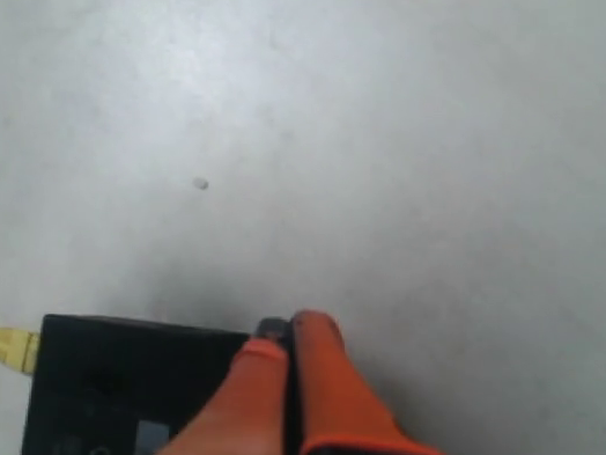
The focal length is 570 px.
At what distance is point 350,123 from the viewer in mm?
157

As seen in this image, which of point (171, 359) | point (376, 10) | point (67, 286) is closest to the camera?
point (171, 359)

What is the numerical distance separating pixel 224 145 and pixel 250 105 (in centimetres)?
1.4

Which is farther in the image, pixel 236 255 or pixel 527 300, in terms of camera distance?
pixel 236 255

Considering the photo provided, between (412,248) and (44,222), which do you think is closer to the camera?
(412,248)

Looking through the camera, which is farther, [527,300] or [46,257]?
[46,257]

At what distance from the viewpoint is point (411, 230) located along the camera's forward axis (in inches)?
5.72

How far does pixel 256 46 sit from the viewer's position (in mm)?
175

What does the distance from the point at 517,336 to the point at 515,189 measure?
0.112 ft

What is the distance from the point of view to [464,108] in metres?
0.145

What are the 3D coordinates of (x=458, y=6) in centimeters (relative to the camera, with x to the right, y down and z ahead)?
(4.1, -5.9, 15.0)

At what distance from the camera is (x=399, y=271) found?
0.145m

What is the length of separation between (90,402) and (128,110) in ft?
0.332

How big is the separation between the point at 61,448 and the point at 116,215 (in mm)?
77

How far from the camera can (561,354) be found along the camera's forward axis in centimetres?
12.7

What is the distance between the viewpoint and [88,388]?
133mm

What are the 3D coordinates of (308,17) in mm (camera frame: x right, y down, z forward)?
(2, -63, 170)

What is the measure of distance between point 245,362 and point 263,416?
0.053ft

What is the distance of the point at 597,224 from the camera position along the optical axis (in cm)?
12.8

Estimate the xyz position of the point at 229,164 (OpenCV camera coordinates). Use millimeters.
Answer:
(-22, -19, 172)

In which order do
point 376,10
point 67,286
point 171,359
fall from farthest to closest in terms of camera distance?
1. point 67,286
2. point 376,10
3. point 171,359

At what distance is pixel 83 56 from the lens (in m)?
0.208

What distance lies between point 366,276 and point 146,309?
7.2 cm
